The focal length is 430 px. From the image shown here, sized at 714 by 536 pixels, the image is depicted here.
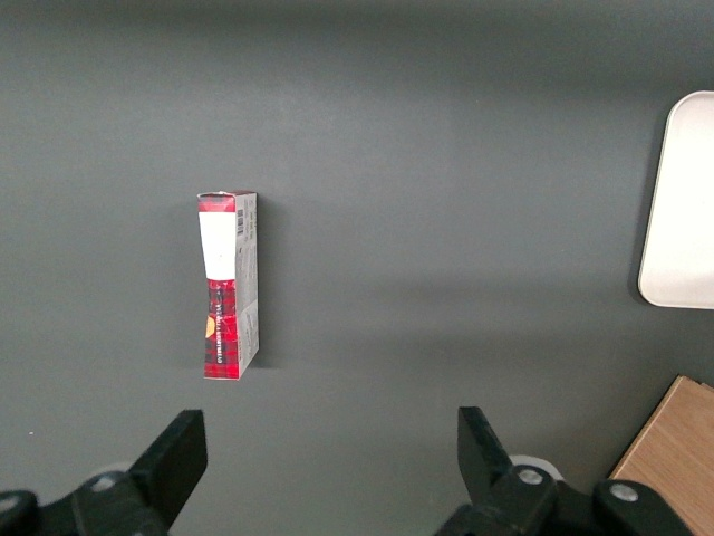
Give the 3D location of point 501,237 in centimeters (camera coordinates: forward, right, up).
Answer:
(54.0, 17.7, 4.6)

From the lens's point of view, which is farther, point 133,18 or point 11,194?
point 11,194

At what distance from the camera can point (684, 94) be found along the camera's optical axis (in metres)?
0.507

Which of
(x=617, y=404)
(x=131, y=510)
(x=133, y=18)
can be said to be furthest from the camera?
(x=617, y=404)

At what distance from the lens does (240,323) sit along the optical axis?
0.481m

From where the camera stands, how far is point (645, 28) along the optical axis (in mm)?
493

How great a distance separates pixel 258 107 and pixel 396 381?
38.5cm

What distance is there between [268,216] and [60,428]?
16.36 inches

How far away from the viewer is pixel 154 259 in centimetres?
54.3

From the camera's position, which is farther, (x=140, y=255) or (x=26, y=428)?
(x=26, y=428)

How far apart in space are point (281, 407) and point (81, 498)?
513mm

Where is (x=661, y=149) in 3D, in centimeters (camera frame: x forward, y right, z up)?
(51.9, 36.3, 15.1)

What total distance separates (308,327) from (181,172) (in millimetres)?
247

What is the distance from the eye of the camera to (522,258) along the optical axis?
0.546m

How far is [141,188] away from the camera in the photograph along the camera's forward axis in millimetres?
524

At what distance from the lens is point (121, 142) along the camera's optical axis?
1.683ft

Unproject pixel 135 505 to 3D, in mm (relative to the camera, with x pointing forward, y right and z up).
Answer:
(88, -46, -47)

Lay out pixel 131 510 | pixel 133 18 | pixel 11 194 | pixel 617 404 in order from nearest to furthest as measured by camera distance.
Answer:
pixel 131 510 → pixel 133 18 → pixel 11 194 → pixel 617 404

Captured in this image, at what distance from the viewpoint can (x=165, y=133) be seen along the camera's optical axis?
0.511 metres

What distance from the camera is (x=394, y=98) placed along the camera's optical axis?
1.660 feet

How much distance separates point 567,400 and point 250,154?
525 millimetres

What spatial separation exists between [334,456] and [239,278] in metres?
0.298

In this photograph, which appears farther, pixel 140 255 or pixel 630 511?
pixel 140 255
